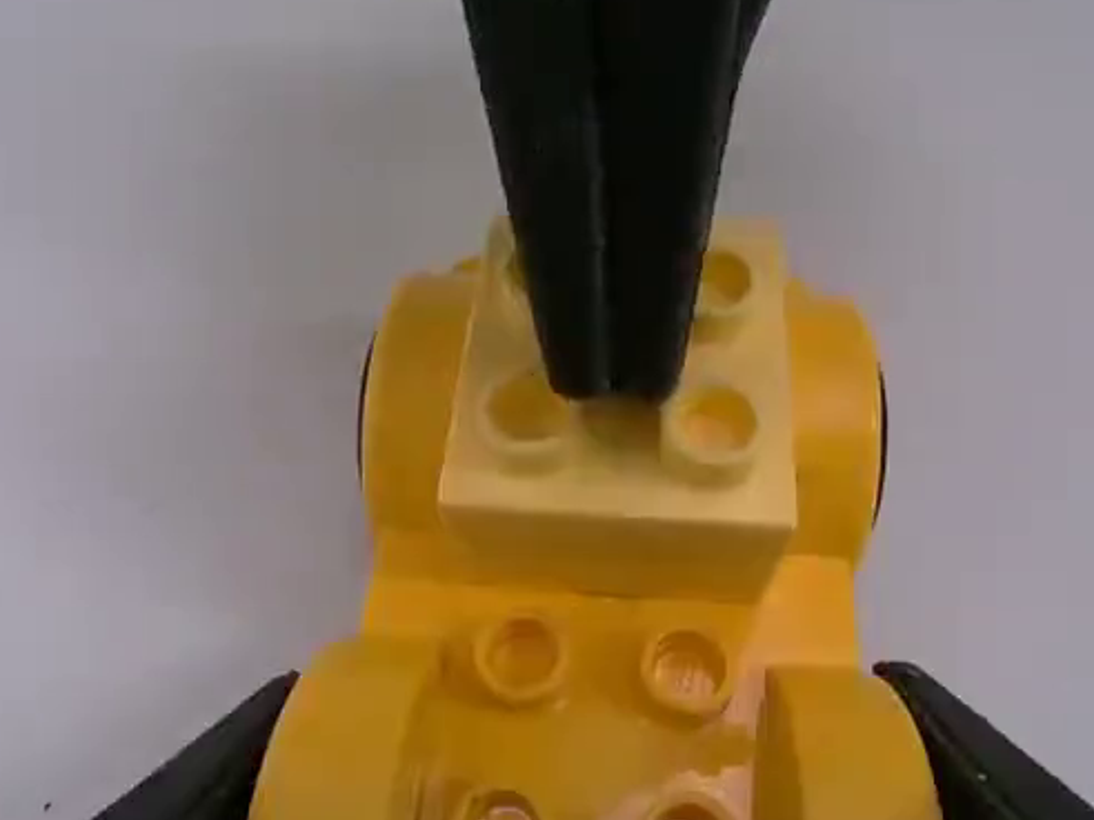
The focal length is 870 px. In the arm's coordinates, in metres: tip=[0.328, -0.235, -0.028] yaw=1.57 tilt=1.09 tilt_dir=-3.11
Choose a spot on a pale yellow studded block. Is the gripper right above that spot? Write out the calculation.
Pale yellow studded block: at (619, 532)
Going straight down, the gripper lands at: (592, 716)
Gap right in the image ≈ 0.004 m
Gap up in the image ≈ 0.009 m
Image right, in the arm's axes = (cos(yaw), sin(yaw)) = (cos(1.57), sin(1.57)) = (0.001, 1.000)
Image up, in the arm's axes = (-sin(yaw), cos(yaw)) = (-1.000, 0.001)
Move = gap right × image right + gap up × image up = 0.004 × (0.001, 1.000) + 0.009 × (-1.000, 0.001) = (-0.009, 0.004) m
New position = tip + move = (0.328, -0.235) + (-0.009, 0.004) = (0.319, -0.231) m
Length of the move = √((-0.009)² + 0.004²) = 0.010 m
Lined up (within 0.02 m)? 0.010 < 0.02, so yes
